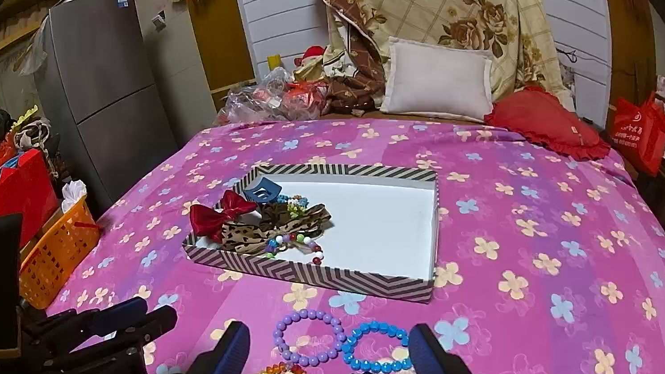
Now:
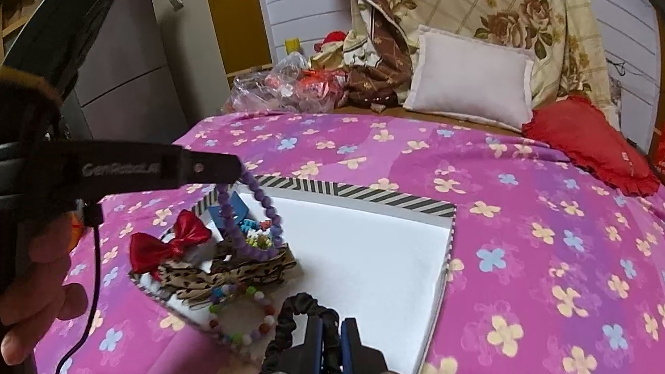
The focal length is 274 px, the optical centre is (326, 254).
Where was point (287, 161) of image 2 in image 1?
[295, 157]
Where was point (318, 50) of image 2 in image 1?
[298, 64]
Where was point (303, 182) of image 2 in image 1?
[320, 166]
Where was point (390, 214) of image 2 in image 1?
[389, 184]
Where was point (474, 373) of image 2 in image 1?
[471, 270]
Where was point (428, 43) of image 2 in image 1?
[398, 52]
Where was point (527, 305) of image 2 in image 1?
[498, 230]
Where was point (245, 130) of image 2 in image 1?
[245, 138]
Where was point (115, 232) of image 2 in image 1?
[141, 226]
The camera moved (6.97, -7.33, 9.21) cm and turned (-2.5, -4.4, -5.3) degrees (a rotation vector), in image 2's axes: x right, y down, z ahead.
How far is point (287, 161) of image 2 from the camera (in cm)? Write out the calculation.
In image 1: (295, 157)
Lens distortion: small
With the camera's turn undone = (295, 157) rotated by (2.5, 4.4, 5.3) degrees = (326, 142)
Shift in x = 326 - 287 = 39 px
Pixels from centre = 326 - 326 = 0 px
Depth = (focal length * move right - pixels from centre * move ahead) / shift = (274 * 6.97 - 0 * 9.21) / 39 = (1909.78 - 0) / 39 = 1909.78 / 39 = 49.0 cm
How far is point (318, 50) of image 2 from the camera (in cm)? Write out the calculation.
In image 1: (298, 64)
Lens distortion: too large to triangulate
Estimated depth ~ 92.4 cm
